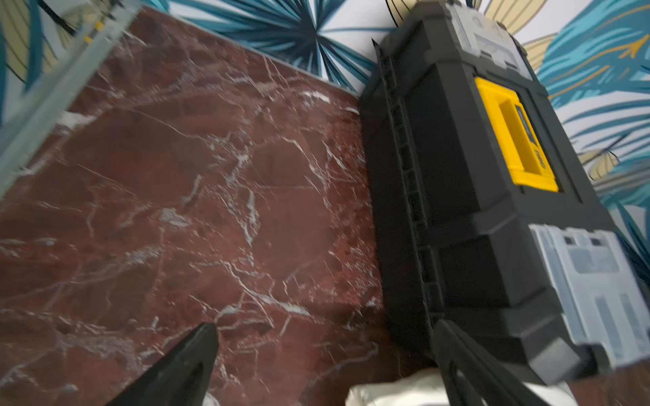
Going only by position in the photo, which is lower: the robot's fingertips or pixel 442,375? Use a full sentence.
In the photo, pixel 442,375 appears lower than the robot's fingertips.
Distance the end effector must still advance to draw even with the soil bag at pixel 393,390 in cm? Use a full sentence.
The forward distance from the fingertips along the gripper's axis to the soil bag at pixel 393,390 is 4.1 cm.
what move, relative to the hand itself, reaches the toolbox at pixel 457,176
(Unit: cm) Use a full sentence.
My fingers reach the toolbox at pixel 457,176 once I move 12.4 cm right, 1.2 cm up and 13.8 cm forward.
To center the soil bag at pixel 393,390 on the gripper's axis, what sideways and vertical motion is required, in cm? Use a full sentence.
Aligning the claw with the soil bag at pixel 393,390 in the gripper's frame takes 5.8 cm right and 13.1 cm down.
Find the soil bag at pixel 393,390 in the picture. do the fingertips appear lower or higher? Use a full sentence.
The fingertips are higher in the picture.
